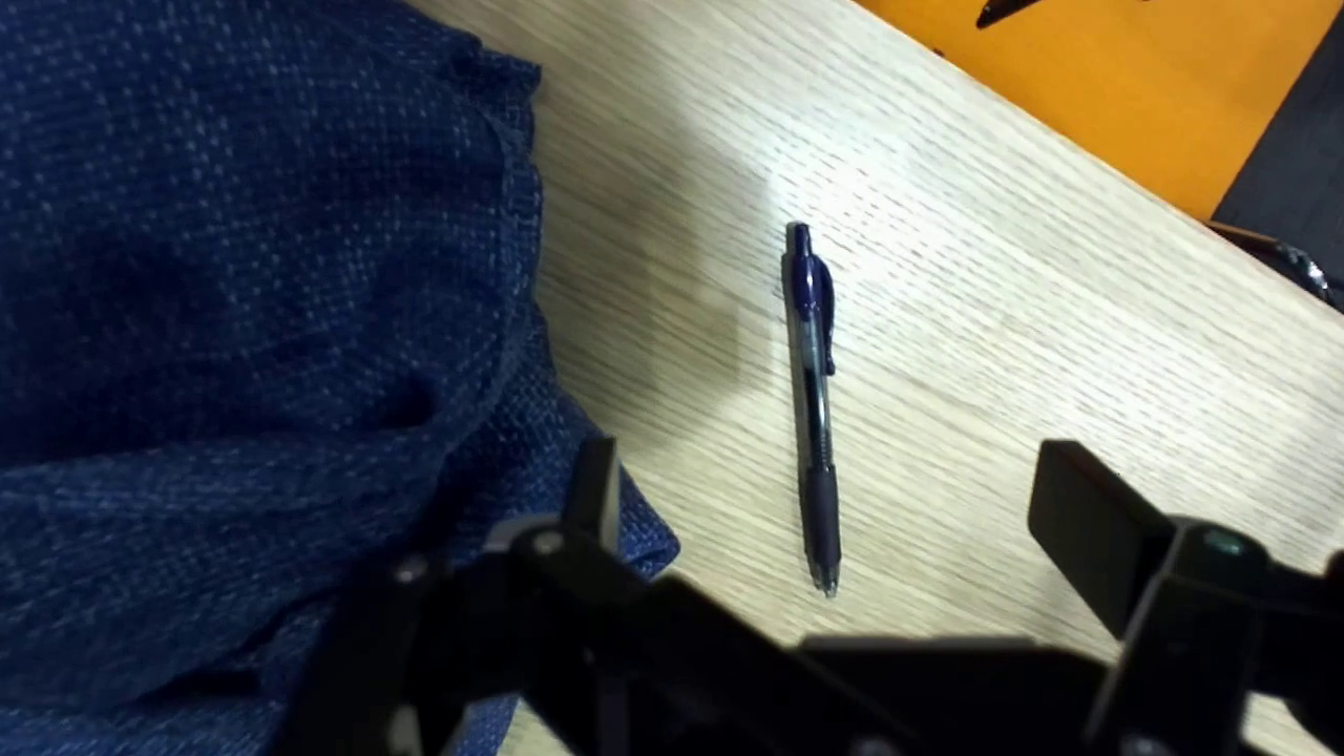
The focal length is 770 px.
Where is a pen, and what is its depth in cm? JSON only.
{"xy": [810, 295], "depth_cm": 27.1}
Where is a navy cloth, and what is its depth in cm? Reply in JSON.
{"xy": [277, 374], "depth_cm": 18.4}
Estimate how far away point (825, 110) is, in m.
0.26
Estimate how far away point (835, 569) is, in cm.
30.1
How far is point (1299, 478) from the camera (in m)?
0.32
